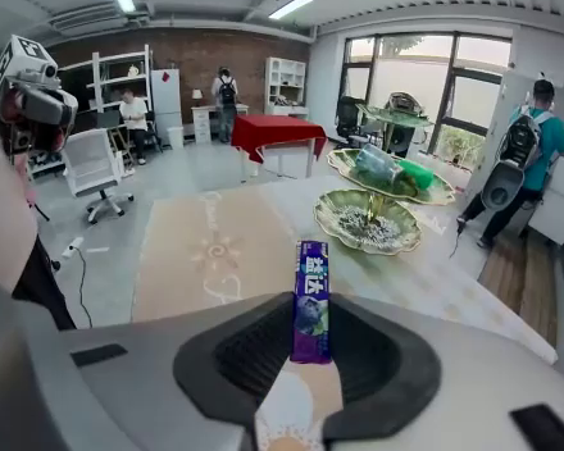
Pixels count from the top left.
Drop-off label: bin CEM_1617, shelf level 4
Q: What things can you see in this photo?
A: There is a purple packet, a table with green leaf-shaped trays, a red-covered table, white office chairs, shelves, a fridge and several people.
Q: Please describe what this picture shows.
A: A gripper holds a small purple packet in front of a table with a tiered green tray, in a bright room with a brick wall, large windows and several people in the background.
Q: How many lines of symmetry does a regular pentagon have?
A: A regular pentagon has five lines of symmetry.
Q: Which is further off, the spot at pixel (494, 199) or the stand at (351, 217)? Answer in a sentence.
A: In this photo, of the spot at pixel (494, 199) and the stand at (351, 217), the more distant one is the spot at pixel (494, 199).
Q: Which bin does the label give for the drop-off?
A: Bin CEM_1617
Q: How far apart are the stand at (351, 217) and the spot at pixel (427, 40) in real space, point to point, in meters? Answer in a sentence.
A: Measured in 3D, the distance from the stand at (351, 217) to the spot at pixel (427, 40) is 4.01 m.
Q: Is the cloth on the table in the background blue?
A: No, it's red.
